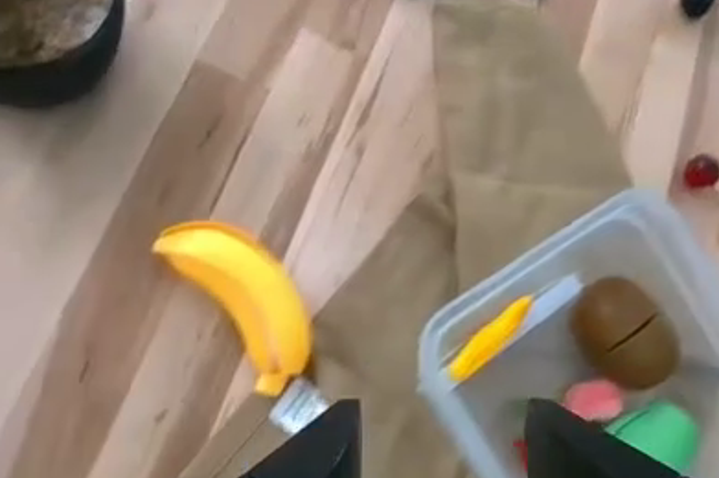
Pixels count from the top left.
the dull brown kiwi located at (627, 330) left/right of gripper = right
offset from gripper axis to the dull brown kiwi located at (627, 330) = right 11.3 centimeters and down 5.6 centimeters
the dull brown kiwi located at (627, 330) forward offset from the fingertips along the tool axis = 20.6 centimeters
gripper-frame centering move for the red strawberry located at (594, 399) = right 9.8 centimeters and down 9.6 centimeters
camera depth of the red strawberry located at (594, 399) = 33.1 centimeters
